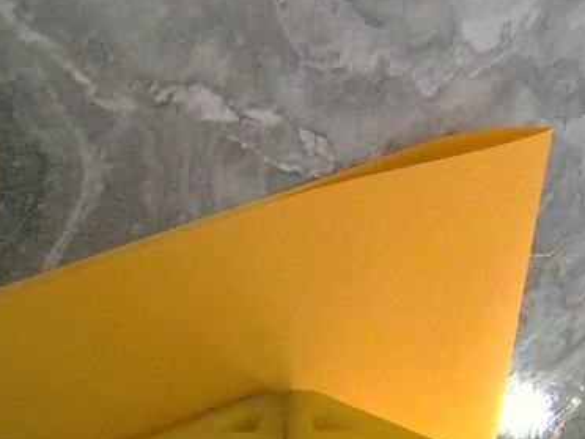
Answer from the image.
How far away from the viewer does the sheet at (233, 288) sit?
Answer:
About 7.8 centimeters.
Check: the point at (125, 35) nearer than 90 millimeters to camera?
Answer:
Yes
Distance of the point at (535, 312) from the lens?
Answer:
It's roughly 14.2 centimeters from the lens.
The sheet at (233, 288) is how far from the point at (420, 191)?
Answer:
Just about 3.4 centimeters.
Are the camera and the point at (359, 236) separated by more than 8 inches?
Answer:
No
